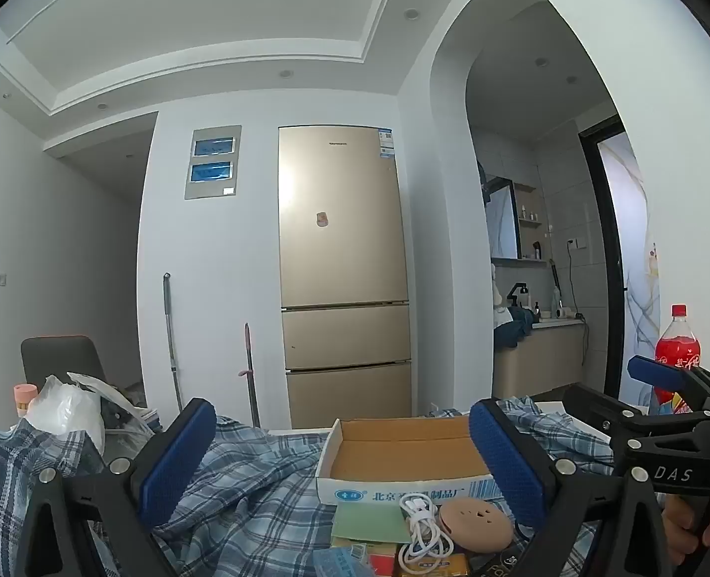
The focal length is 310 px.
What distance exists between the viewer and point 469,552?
181 millimetres

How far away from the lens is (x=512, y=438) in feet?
0.268

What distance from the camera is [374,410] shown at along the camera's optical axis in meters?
1.219

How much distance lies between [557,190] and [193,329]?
9.035ft

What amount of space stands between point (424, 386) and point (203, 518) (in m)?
1.643

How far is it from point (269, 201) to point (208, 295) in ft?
2.130

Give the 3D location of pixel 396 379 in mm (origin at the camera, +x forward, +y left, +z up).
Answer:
(1247, -178, -384)

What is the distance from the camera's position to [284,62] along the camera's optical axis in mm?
1506

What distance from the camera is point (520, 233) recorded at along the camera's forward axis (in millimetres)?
2021

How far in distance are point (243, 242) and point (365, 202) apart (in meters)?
0.789

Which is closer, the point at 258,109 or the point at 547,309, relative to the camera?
the point at 258,109

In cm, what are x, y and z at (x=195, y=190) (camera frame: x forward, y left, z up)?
(162.1, 96.5, 61.9)

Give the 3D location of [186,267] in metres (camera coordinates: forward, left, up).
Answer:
(1.588, 0.976, 0.138)

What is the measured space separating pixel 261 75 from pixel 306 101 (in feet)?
1.196

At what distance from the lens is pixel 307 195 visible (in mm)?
1228

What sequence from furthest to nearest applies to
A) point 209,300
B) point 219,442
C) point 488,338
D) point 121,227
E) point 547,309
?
point 121,227 → point 547,309 → point 209,300 → point 488,338 → point 219,442

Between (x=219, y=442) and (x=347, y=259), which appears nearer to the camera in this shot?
(x=219, y=442)

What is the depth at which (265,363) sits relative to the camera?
1640mm

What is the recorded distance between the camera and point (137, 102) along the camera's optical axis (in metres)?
1.481

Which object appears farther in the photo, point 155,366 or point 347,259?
point 155,366

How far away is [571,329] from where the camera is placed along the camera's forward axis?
1513 mm

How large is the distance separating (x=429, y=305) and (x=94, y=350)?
1601mm

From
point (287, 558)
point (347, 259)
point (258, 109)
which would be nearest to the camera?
point (287, 558)
